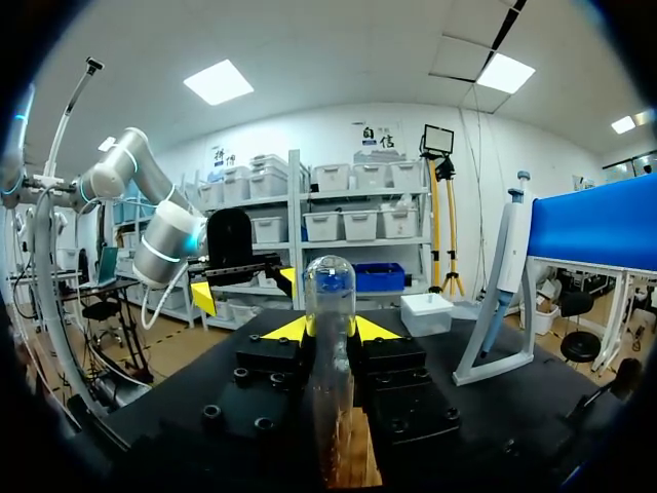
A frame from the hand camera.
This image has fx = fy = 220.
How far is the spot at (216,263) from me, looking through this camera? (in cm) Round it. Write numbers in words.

Twenty-seven centimetres

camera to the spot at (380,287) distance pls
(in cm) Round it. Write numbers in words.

One hundred sixty-eight centimetres

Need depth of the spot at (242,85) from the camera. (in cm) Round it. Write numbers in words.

One hundred seventy-one centimetres

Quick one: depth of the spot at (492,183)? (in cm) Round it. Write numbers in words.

Two hundred eight centimetres

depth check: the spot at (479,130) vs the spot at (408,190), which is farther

The spot at (479,130)

